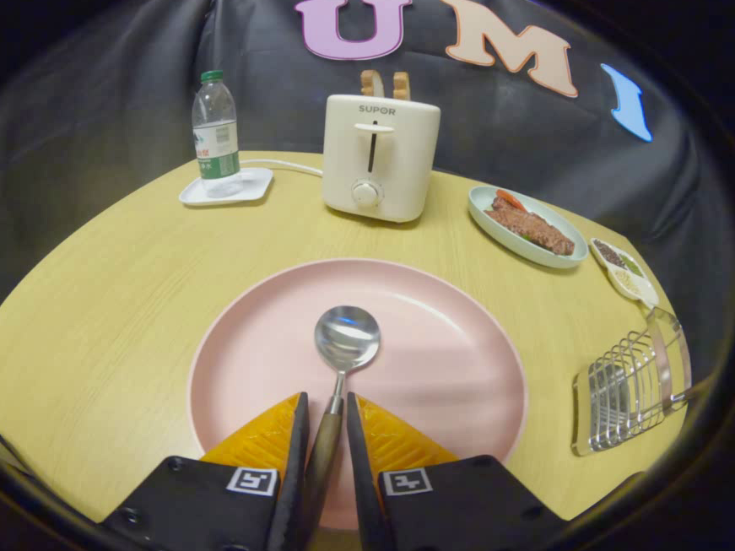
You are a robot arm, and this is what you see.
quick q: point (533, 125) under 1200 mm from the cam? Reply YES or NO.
YES.
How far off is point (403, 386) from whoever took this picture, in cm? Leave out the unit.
16.5
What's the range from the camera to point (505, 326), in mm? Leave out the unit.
227
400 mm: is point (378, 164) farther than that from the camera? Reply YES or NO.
NO.
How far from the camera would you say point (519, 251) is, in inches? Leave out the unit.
11.9
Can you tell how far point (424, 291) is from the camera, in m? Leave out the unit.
0.220
